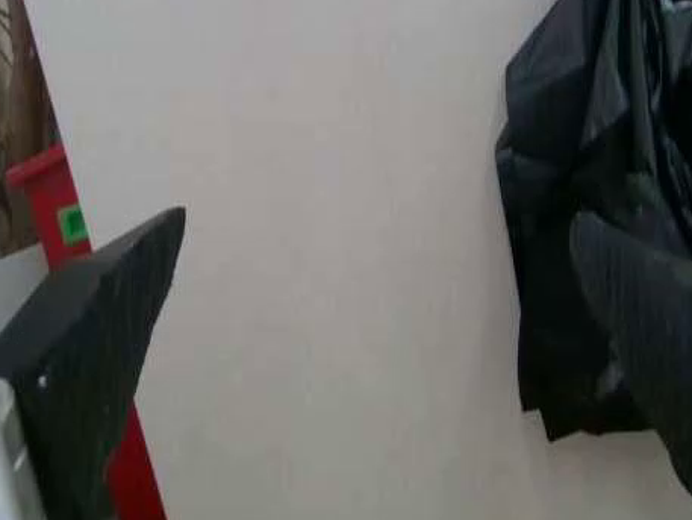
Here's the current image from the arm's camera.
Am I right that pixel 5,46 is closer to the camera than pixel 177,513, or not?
No.

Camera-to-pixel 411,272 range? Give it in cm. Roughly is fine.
53cm.

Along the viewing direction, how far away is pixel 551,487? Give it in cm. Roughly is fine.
56cm.

